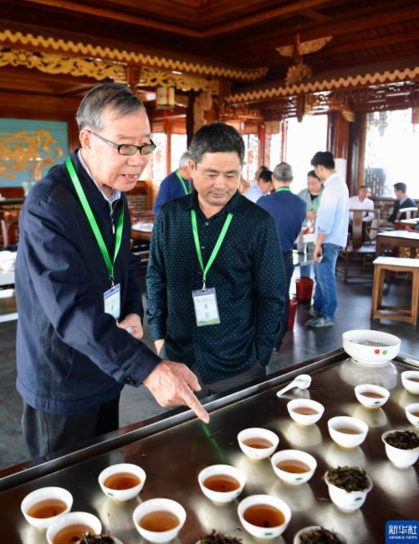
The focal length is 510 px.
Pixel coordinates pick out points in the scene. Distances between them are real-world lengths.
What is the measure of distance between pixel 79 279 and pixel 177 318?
0.76m

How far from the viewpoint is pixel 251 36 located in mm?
6900

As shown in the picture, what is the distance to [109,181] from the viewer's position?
145 cm

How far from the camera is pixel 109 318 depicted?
4.08 ft

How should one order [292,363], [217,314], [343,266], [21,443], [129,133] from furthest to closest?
[343,266] > [292,363] > [21,443] > [217,314] > [129,133]

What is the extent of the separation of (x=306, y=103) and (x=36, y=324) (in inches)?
234

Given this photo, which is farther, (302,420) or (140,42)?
(140,42)

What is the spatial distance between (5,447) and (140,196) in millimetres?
9667

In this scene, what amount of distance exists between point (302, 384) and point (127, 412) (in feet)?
6.38

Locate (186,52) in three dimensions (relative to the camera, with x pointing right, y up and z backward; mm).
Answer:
(-311, 3031, -7063)

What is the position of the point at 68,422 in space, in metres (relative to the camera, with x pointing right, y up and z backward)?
(-0.42, -0.45, -1.52)

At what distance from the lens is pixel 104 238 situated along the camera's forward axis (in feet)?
5.01

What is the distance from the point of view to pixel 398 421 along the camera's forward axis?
1438 millimetres

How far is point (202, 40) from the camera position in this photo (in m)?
7.07

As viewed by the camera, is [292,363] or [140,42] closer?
[292,363]

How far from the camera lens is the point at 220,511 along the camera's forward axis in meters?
1.06

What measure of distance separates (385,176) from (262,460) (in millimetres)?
8891

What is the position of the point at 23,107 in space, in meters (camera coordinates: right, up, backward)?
(-3.49, 3.09, -9.61)

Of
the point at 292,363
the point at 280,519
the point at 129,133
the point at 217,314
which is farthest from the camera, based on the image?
the point at 292,363

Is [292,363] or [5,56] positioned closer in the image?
[292,363]

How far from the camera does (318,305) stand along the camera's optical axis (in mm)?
5491

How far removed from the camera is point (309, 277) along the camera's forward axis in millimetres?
6294

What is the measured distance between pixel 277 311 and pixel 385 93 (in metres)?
5.51
